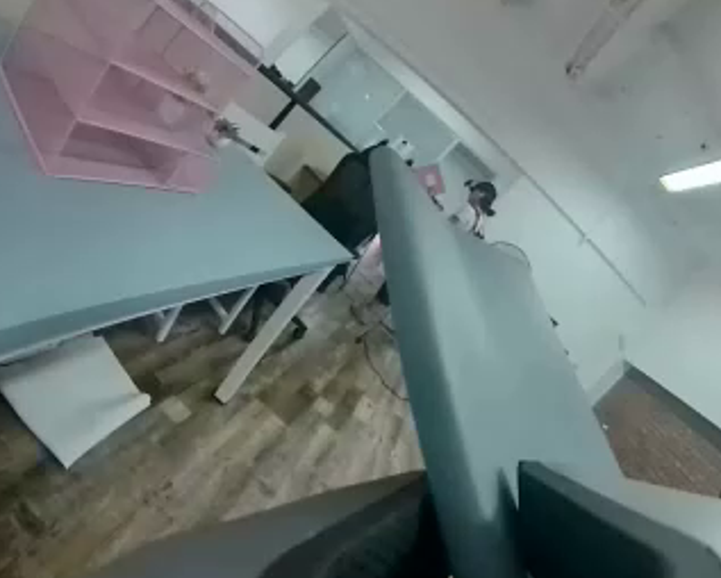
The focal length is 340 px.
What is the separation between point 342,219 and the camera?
1.975 metres

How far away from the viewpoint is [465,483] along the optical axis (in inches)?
3.37

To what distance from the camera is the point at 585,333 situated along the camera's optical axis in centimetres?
349.7

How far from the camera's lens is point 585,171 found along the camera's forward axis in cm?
327.3

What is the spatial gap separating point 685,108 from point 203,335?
13.227 feet

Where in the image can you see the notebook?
(458,360)

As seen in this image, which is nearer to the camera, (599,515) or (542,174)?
(599,515)

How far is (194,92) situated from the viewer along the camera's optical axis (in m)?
0.499

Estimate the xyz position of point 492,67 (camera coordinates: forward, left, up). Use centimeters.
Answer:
(337.8, -136.6, 262.3)

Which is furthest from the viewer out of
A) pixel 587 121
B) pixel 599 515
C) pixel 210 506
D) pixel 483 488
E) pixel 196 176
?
pixel 587 121

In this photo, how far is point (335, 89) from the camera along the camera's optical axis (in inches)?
197.79

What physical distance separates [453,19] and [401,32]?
2.109ft

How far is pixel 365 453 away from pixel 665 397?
3.224m

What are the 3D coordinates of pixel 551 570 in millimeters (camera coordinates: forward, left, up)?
(67, -45, -77)

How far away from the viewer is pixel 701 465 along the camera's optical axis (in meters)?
1.754

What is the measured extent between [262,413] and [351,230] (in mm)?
1043

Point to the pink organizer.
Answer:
[108, 89]

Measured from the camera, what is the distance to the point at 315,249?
0.958 metres

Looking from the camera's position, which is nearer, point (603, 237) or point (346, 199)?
point (346, 199)
